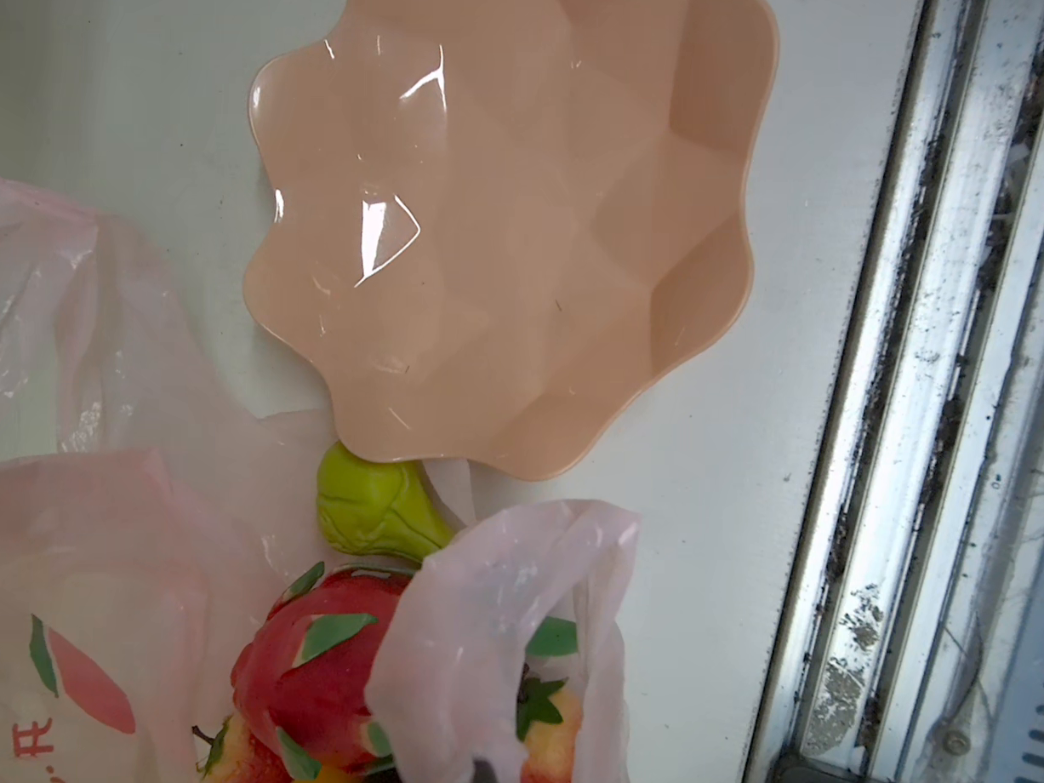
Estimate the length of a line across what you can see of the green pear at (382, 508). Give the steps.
True size ≈ 7.2 cm
Endpoints: (317, 493), (447, 523)
Size in pixels = sqrt((447 - 317)^2 + (523 - 493)^2) = 133 px
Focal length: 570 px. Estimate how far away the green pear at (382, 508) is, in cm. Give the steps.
Depth = focal length * true size / size in pixels = 570 * 7.2 / 133 = 30.9 cm
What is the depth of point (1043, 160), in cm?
23.9
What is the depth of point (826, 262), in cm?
26.9
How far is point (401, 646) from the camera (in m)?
0.102
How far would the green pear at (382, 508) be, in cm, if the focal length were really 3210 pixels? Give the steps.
Depth = focal length * true size / size in pixels = 3210 * 7.2 / 133 = 173.8 cm
